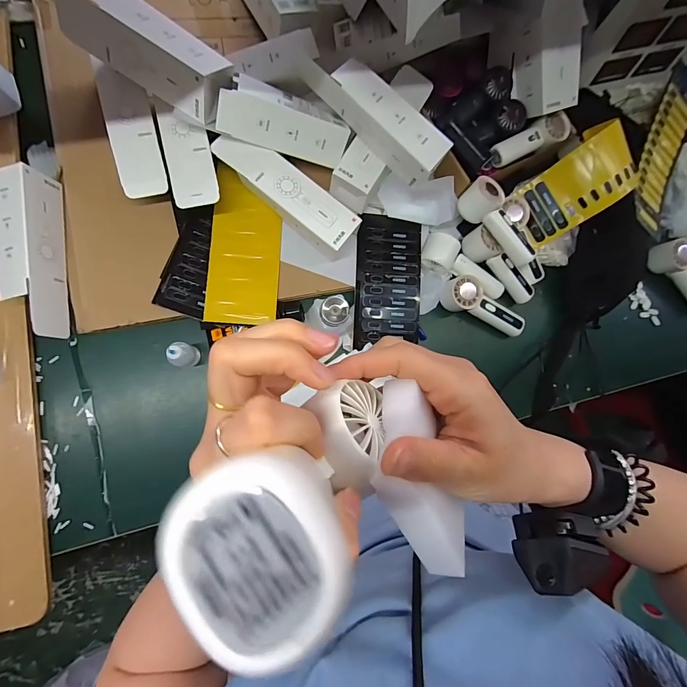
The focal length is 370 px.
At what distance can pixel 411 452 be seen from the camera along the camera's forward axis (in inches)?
6.03

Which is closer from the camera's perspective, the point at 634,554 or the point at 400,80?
the point at 634,554

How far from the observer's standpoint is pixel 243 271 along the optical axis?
0.58m

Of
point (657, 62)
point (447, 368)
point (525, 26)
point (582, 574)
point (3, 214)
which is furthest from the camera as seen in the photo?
point (657, 62)

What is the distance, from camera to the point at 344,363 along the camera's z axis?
18.5cm

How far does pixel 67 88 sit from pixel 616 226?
91.3 cm

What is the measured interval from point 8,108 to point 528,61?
0.82 metres

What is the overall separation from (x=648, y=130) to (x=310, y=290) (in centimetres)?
66.4

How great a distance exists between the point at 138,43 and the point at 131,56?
0.078 feet

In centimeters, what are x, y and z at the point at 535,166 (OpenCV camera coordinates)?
(35.7, -33.0, 68.3)

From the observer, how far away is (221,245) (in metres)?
0.58

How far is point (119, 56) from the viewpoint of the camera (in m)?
0.50

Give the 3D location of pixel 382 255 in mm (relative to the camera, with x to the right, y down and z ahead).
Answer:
(67, -150, 625)

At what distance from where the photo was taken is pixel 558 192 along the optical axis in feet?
2.04

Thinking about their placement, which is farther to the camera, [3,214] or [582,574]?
[3,214]

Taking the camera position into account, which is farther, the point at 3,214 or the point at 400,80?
the point at 400,80

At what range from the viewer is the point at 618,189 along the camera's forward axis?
1.931 ft

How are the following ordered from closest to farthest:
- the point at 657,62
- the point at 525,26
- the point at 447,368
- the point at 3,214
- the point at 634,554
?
the point at 447,368 → the point at 634,554 → the point at 3,214 → the point at 525,26 → the point at 657,62

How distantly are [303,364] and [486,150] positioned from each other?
628mm

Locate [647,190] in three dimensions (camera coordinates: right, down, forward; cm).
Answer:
(54.6, -27.4, 65.9)

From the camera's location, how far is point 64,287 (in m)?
0.55

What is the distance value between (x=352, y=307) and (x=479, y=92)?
426mm

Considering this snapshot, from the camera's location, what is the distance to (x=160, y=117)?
538 millimetres
